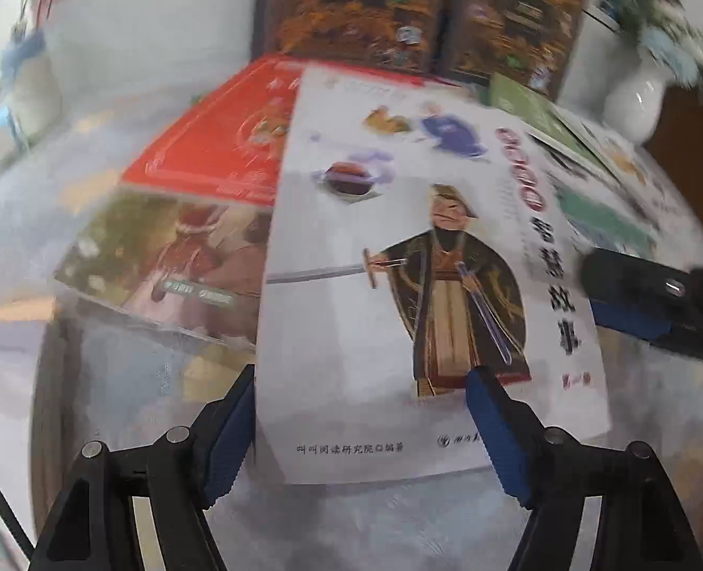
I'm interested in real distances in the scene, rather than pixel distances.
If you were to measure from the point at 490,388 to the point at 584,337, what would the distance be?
0.287 feet

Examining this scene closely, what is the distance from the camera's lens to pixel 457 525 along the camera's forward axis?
0.098m

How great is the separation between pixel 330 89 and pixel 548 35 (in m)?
0.340

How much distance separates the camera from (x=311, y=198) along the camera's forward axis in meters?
0.145

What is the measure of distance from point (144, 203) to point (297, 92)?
5.85 inches

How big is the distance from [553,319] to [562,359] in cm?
2.1

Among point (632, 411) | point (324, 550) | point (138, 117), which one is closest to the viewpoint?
point (324, 550)

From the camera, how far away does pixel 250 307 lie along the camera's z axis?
12.1 centimetres

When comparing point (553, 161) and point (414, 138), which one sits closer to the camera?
point (414, 138)

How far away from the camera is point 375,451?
0.104m

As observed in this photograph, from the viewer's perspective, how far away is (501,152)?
0.188 meters

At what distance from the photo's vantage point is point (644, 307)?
0.274 feet

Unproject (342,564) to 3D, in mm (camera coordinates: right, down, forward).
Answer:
(-5, 102, 87)

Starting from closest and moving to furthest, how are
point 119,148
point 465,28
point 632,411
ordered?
point 632,411 < point 119,148 < point 465,28

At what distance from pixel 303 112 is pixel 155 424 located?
0.188 m

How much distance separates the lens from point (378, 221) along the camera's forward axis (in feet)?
0.472

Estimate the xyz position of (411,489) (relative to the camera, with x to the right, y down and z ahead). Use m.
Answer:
(0.022, 0.078, 0.106)

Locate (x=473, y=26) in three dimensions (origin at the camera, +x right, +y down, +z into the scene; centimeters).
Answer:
(14.0, -30.7, 27.4)

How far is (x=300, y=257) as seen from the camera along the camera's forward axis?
0.427 feet

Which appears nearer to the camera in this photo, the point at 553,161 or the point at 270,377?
the point at 270,377

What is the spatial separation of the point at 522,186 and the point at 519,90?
18.8 cm

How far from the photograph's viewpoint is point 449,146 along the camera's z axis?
0.588 feet

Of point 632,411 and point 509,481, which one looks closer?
point 509,481
